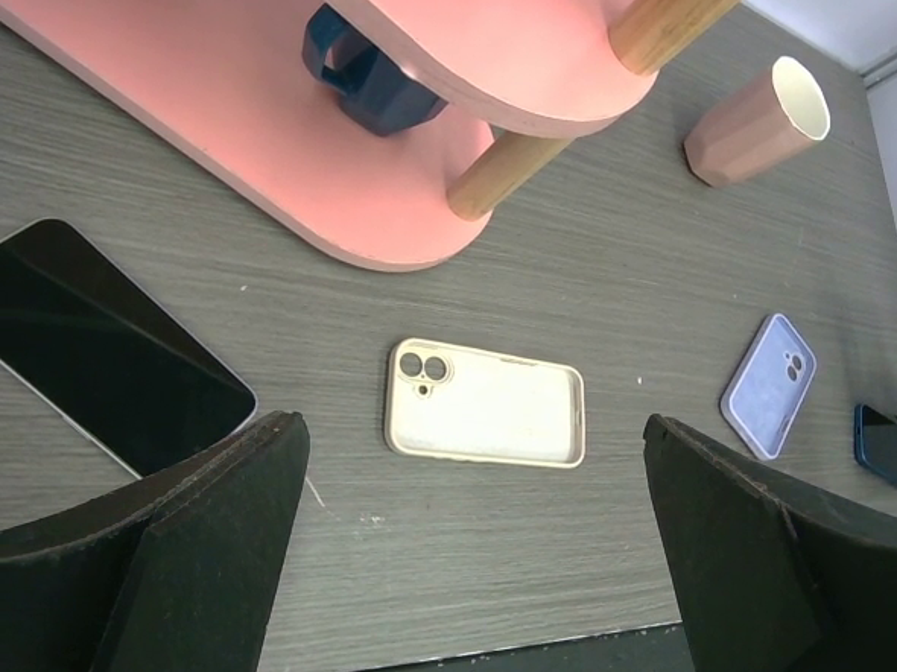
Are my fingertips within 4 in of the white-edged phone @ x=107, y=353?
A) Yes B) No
B)
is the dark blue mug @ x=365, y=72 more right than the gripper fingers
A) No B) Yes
A)
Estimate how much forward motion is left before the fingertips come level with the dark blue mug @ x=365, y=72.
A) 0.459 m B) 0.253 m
B)
